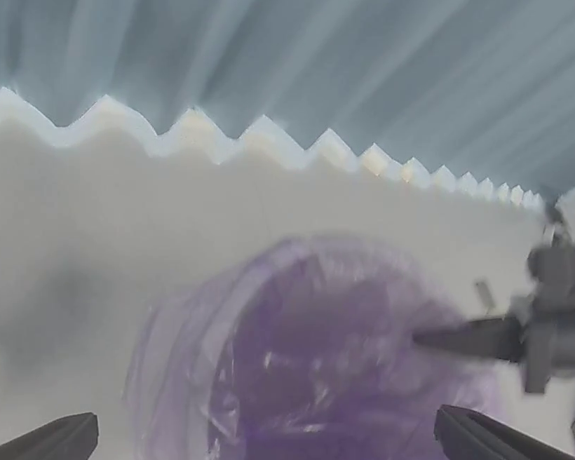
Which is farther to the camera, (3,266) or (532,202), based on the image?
(532,202)

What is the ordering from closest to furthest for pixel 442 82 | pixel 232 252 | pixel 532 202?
pixel 232 252 < pixel 442 82 < pixel 532 202

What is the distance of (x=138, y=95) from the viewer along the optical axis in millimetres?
658

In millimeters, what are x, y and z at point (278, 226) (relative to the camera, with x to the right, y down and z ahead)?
(-21, -7, 805)

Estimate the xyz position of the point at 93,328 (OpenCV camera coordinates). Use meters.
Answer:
(-0.293, 0.150, 0.497)

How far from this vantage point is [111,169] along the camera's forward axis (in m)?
0.644

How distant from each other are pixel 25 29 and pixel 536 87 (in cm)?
129.2

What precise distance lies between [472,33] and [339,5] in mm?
401

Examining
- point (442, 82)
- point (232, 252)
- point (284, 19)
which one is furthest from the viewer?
point (442, 82)

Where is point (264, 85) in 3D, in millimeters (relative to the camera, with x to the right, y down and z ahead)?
(-44, -288, 694)

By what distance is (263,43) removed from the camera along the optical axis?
2.094 feet

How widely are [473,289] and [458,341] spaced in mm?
1049

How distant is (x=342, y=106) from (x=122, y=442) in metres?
0.789

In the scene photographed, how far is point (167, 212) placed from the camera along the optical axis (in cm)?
66.8

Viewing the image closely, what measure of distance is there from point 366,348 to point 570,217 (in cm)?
254.2

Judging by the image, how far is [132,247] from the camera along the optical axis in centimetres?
59.5

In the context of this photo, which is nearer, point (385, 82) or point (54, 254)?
point (54, 254)

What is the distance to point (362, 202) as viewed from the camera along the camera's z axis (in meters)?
1.026

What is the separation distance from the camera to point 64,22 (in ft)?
1.419

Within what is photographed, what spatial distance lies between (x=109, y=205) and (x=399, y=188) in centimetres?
90.2

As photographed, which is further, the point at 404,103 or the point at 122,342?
the point at 404,103

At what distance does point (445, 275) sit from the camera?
1.096 m

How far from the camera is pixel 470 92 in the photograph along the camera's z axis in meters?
0.937
